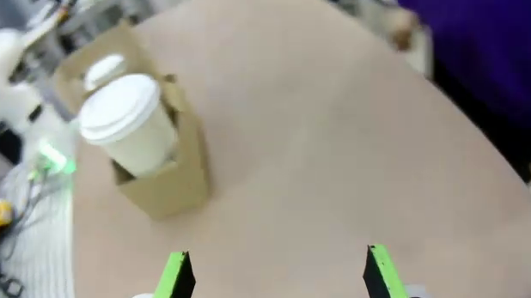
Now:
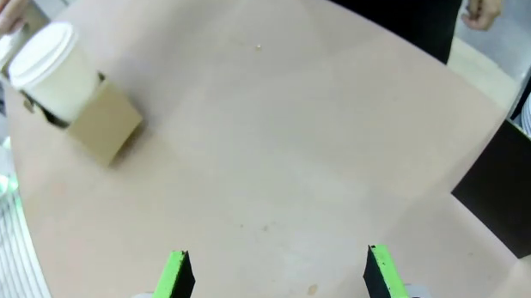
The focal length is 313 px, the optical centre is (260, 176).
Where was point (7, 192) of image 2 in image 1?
[61, 173]
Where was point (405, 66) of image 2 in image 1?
[503, 195]
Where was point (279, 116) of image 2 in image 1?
[366, 216]
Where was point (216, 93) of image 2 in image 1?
[307, 167]
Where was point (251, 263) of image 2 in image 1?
out of view
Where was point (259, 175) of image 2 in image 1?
[328, 275]
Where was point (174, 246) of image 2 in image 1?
out of view
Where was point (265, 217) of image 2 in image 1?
out of view
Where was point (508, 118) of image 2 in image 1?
out of view
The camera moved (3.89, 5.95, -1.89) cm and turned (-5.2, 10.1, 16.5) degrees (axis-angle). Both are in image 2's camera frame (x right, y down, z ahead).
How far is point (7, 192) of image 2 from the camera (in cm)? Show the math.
In image 1: (61, 173)
Lens distortion: too large to triangulate
Estimated depth ≈ 66.0 cm
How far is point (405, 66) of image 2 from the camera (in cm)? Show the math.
In image 1: (503, 195)
Lens distortion: too large to triangulate
Estimated depth ≈ 35.5 cm
